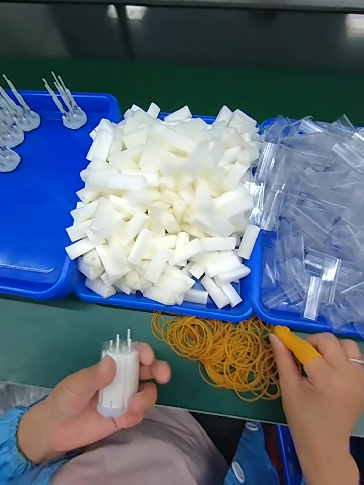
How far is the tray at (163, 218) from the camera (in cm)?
33.9
